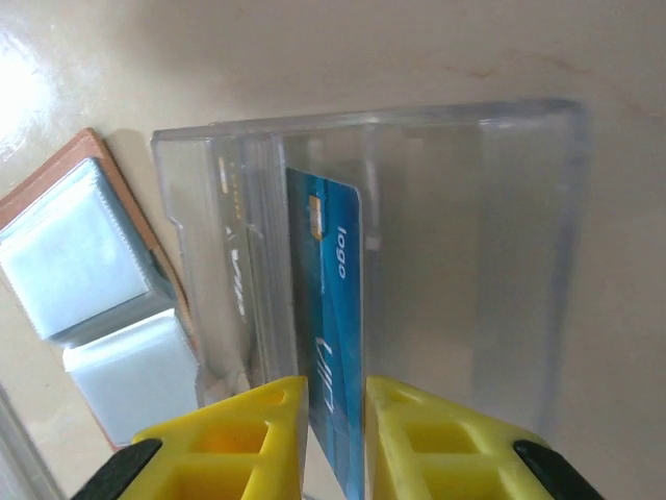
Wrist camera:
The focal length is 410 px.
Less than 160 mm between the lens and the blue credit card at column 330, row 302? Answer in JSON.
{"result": true}
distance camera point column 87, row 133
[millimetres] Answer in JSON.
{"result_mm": 176}
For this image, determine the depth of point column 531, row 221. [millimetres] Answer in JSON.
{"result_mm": 118}
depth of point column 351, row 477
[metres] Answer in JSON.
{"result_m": 0.112}
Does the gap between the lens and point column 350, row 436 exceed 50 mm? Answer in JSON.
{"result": true}
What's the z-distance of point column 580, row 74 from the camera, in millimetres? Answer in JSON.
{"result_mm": 104}
